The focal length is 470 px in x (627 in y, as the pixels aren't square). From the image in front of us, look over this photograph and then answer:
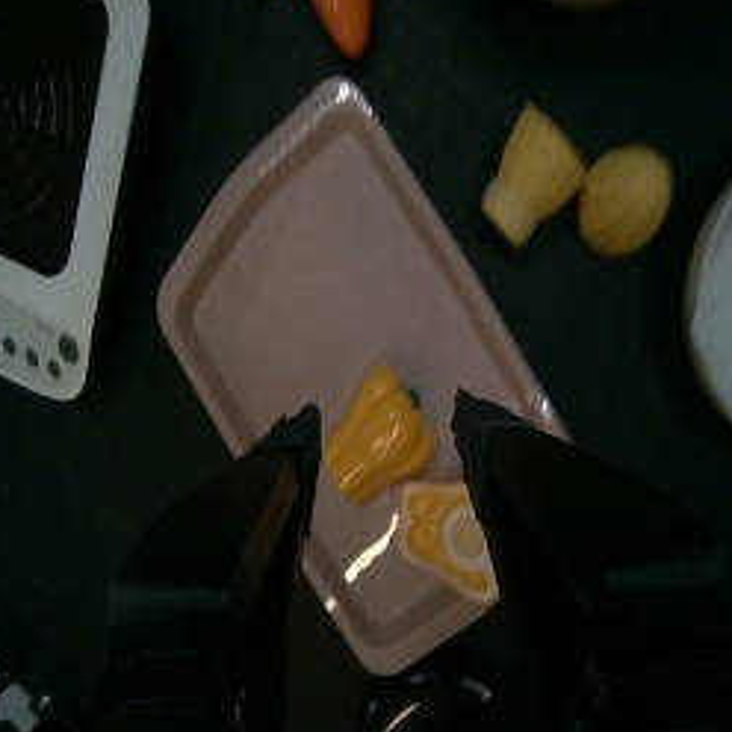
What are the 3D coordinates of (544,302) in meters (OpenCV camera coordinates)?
(0.097, -0.026, 0.253)

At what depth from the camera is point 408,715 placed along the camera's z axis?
272mm

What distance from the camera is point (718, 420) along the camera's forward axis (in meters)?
0.242

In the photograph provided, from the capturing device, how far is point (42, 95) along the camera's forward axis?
9.73 inches

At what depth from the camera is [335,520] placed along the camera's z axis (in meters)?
0.284

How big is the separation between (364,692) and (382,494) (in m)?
0.098

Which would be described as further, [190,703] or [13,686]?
[13,686]

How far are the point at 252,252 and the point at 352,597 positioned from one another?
170 mm

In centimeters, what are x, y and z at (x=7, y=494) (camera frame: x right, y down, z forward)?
(-25.8, 6.9, 32.8)

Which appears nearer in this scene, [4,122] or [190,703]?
[190,703]

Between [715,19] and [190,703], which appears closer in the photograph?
[190,703]

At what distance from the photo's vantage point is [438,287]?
263mm

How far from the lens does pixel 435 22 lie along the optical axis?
0.254 meters

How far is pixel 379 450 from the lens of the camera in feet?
0.841

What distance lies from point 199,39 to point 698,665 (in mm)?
316

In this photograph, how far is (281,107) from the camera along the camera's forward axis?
0.891ft

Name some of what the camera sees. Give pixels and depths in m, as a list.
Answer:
- pink tray [281, 284]: 0.279 m

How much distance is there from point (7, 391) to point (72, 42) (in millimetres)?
189
